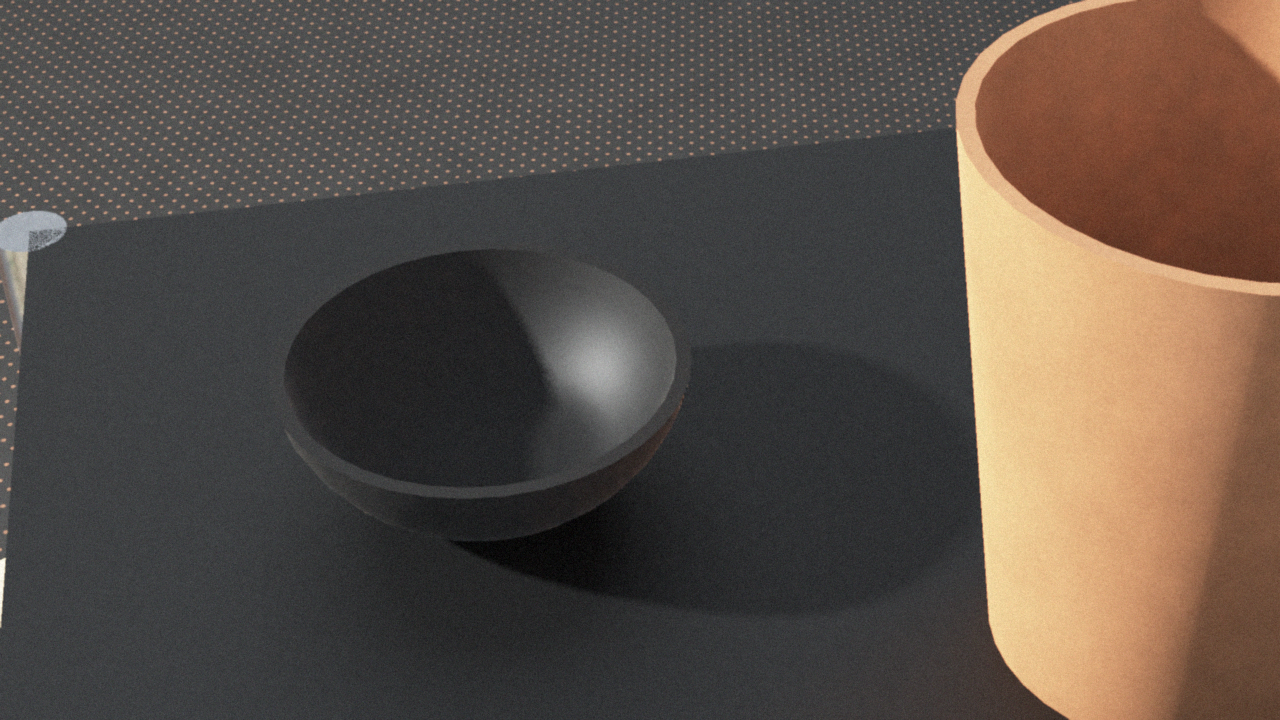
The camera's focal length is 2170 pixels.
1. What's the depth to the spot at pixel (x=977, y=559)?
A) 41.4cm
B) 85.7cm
A)
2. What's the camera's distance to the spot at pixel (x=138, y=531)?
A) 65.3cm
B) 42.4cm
B)
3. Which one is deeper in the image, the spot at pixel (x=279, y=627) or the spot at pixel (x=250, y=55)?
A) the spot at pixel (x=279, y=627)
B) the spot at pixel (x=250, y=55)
B)
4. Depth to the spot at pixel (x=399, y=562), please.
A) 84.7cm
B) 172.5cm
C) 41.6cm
C)
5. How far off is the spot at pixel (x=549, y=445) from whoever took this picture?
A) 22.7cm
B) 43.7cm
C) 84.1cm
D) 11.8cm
B)
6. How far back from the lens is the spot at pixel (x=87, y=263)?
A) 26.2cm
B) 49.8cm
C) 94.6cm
B)
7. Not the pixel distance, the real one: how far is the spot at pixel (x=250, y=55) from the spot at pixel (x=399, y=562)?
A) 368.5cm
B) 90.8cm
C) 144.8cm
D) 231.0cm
D)
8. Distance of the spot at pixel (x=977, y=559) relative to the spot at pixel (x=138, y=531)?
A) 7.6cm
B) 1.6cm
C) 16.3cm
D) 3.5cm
C)
